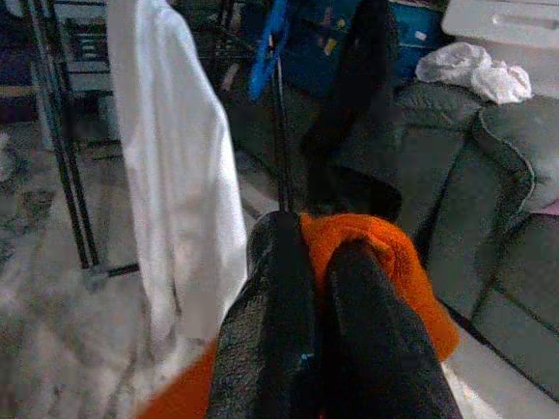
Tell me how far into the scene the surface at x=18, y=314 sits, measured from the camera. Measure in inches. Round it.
35 inches
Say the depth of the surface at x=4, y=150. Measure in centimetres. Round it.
112 centimetres
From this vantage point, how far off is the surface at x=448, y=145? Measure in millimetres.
885 millimetres
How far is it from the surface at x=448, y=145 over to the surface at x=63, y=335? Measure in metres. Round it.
0.96 metres
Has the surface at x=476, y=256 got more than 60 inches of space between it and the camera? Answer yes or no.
No
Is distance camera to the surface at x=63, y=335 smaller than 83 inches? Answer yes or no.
Yes
